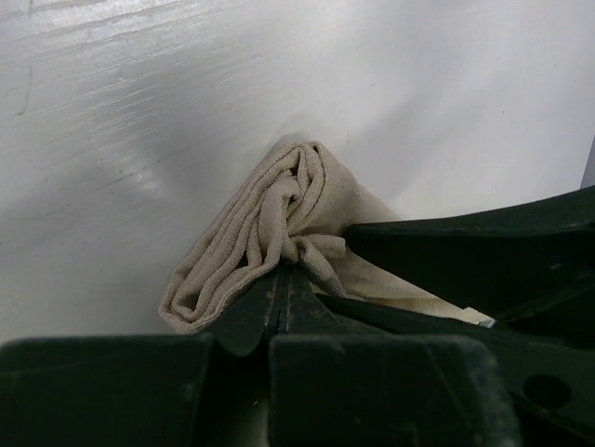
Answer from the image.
From this vantage point, how far off is point 71,228, in centimetres?
That's 9.9 cm.

Between point 42,109 and point 236,74, which is further from where the shot was taken?
It's point 236,74.

What's the depth to point 469,113, in centimetres?
22.8 cm or so.

Depth check: is point 529,84 in front of point 86,29 from the camera's point of view? (Y/N)
N

Could you tell me how far apart point 28,108 and point 236,74 really are, in centimetres?
Straight line: 5.8 cm.

Distance of point 28,108 from the lens, in centimetres?
Point 28,108 sits about 8.4 cm away.

